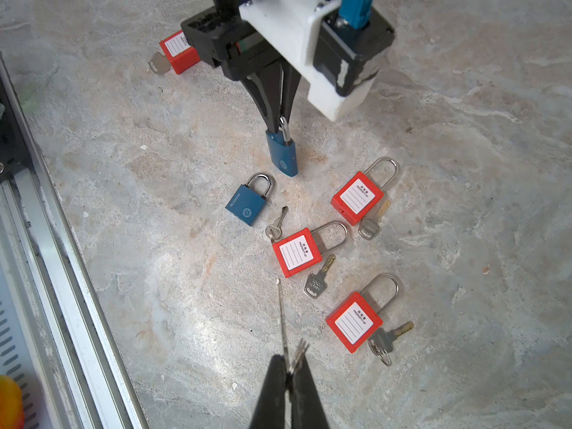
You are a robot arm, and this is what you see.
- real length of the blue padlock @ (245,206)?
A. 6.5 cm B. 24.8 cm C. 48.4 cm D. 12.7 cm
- A
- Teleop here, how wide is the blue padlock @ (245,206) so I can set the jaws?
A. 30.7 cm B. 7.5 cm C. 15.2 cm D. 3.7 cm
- D
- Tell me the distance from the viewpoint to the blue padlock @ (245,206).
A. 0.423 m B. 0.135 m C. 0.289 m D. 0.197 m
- C
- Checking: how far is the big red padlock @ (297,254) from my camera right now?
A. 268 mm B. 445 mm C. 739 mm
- A
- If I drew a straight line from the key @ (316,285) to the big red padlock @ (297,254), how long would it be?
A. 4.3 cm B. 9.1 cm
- A
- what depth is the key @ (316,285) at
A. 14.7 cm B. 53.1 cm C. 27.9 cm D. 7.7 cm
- C
